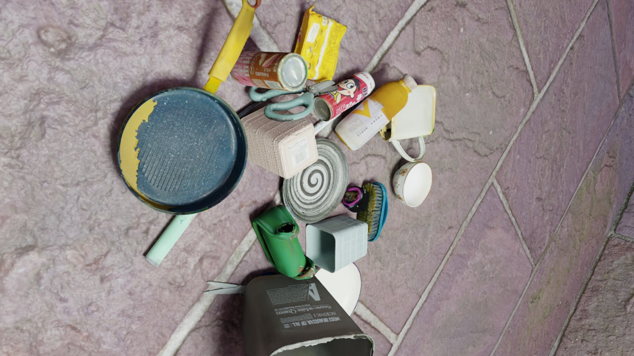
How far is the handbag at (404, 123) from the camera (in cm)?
104.9
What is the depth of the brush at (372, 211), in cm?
106.1
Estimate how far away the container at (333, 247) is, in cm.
97.9
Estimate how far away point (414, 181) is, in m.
1.09
